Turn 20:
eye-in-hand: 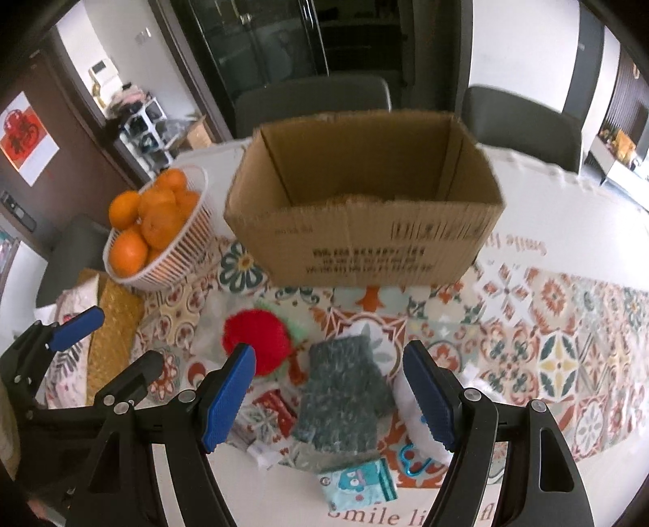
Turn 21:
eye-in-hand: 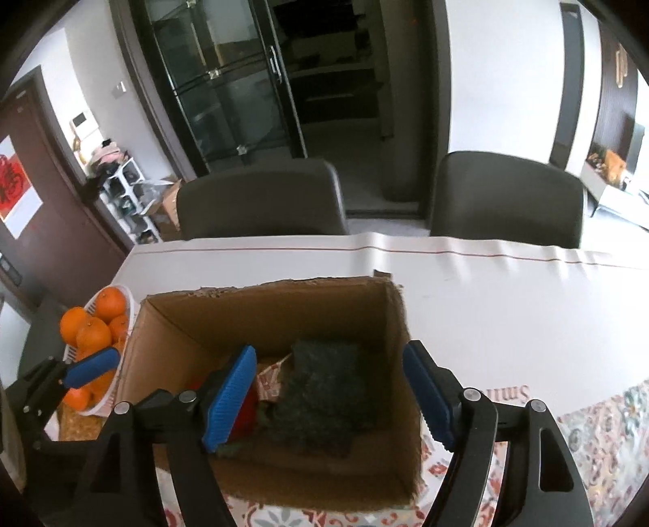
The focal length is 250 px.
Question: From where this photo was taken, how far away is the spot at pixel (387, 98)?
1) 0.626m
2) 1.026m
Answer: 2) 1.026m

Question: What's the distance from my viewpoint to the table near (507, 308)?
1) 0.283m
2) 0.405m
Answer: 1) 0.283m

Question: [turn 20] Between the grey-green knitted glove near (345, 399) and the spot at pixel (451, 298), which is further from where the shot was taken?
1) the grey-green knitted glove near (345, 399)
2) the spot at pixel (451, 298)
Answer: 2) the spot at pixel (451, 298)

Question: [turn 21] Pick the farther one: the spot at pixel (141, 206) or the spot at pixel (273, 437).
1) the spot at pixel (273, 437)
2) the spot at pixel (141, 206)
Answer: 2) the spot at pixel (141, 206)

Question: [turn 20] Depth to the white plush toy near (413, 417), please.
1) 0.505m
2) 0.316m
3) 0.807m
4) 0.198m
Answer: 4) 0.198m

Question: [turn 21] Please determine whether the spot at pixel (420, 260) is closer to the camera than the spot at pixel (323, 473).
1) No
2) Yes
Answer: 1) No

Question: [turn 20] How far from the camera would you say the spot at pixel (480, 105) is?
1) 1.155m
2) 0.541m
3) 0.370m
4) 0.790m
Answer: 3) 0.370m

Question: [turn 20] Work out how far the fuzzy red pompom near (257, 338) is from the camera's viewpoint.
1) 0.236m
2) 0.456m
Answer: 1) 0.236m

